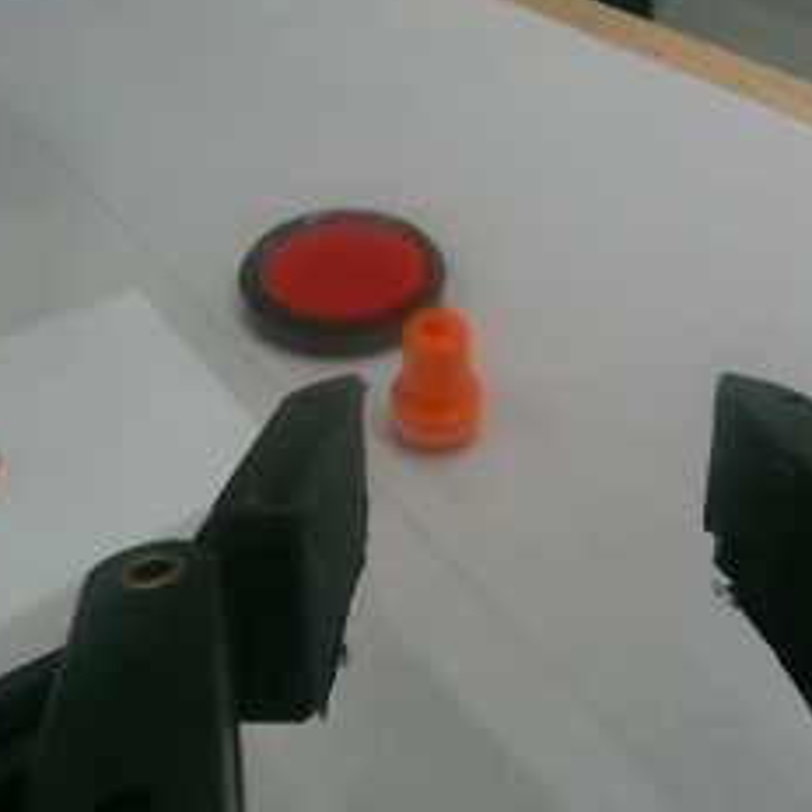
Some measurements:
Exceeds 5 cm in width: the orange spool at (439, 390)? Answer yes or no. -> No.
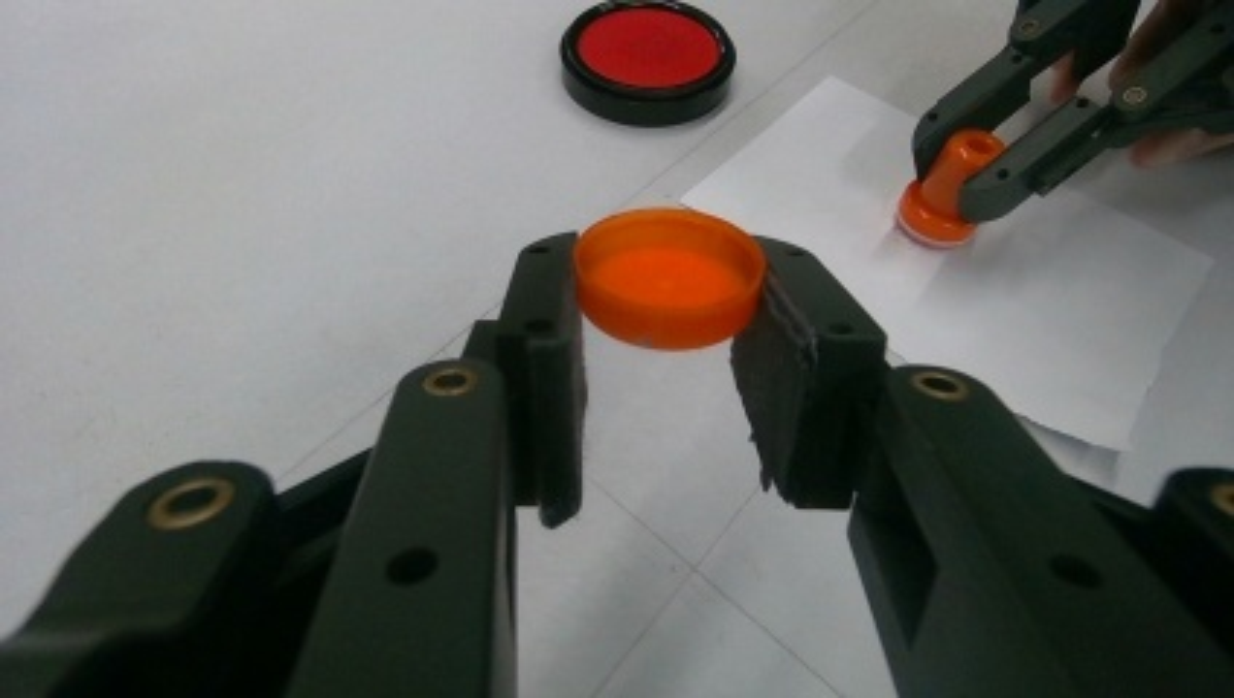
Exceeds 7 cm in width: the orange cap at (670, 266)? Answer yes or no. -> No.
